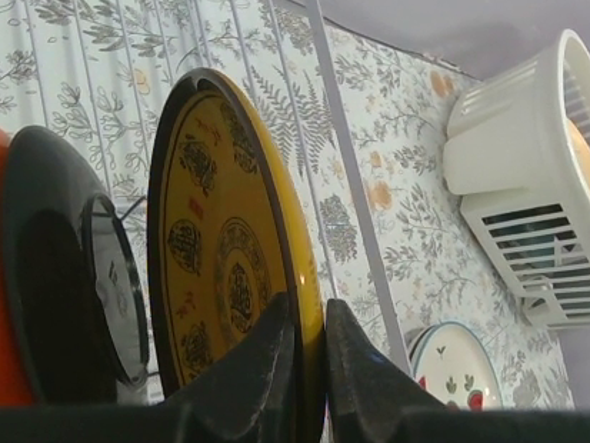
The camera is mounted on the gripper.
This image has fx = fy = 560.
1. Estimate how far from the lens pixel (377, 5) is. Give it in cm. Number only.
60.1
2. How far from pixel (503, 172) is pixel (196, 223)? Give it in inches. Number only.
20.0
